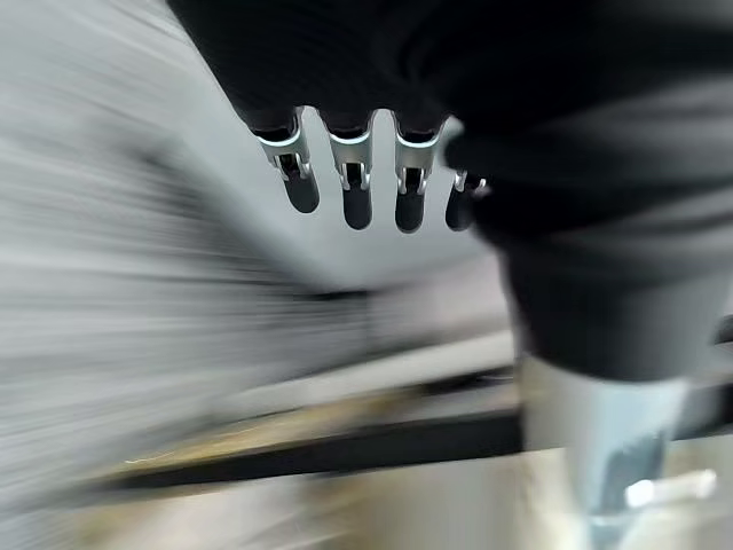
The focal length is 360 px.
[request] How far into the scene is the surface at 527,399, counting from the camera? Answer in a sentence.
[reply] The surface at 527,399 has a depth from the camera of 126 mm.
[request] How far is the surface at 717,307 from the surface at 607,330? Answer in a sentence.
[reply] Measured point to point, the surface at 717,307 and the surface at 607,330 are 21 mm apart.
[request] Which is farther from the spot the photo was taken from, the surface at 607,330 or the surface at 653,28? Answer in a sentence.
[reply] In this photo, of the surface at 607,330 and the surface at 653,28, the more distant one is the surface at 607,330.
[request] Which is the more distant of the surface at 717,307 and the surface at 686,482? Answer in a sentence.
[reply] Comparing how far the surface at 717,307 and the surface at 686,482 are from the camera, the farther is the surface at 686,482.
[request] What's the range from the camera to the surface at 590,309? Answer in a sentence.
[reply] The camera sees the surface at 590,309 at a depth of 82 mm.
[request] What's the depth of the surface at 509,279 in this frame? Answer in a sentence.
[reply] From the lens, the surface at 509,279 is about 92 mm away.
[request] Please give distance of the surface at 590,309 from the surface at 527,399. Answer in a sentence.
[reply] From the surface at 590,309 to the surface at 527,399 it is 56 mm.
[request] What is the true 3D distance from the surface at 653,28 to the surface at 509,279? Answer in a sentence.
[reply] Going straight from the surface at 653,28 to the surface at 509,279 covers 57 mm.
